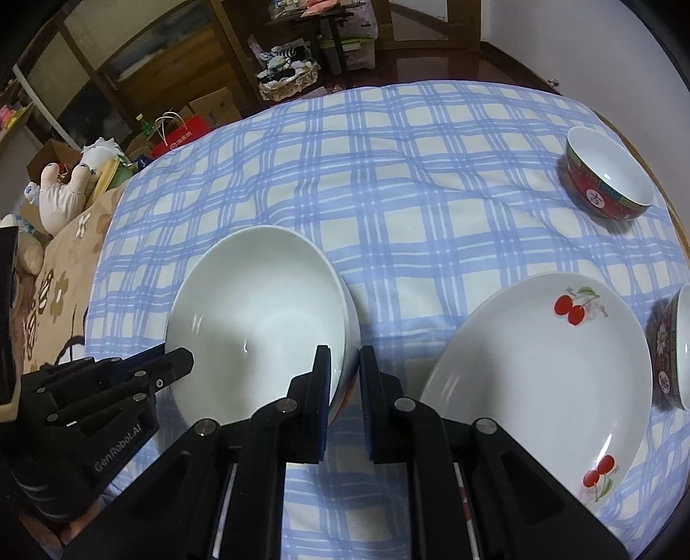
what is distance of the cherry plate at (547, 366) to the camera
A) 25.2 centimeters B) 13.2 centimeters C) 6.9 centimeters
B) 13.2 centimeters

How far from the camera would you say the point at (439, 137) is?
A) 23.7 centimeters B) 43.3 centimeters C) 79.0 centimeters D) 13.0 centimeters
A) 23.7 centimeters

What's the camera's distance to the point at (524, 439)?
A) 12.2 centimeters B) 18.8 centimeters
A) 12.2 centimeters

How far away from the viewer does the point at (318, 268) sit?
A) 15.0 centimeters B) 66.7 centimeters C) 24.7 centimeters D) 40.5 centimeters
A) 15.0 centimeters

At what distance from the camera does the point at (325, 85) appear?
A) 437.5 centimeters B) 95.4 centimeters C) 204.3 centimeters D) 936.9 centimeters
B) 95.4 centimeters

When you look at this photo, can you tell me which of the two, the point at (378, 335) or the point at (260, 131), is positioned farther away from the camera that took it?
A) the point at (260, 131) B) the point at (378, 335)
A) the point at (260, 131)

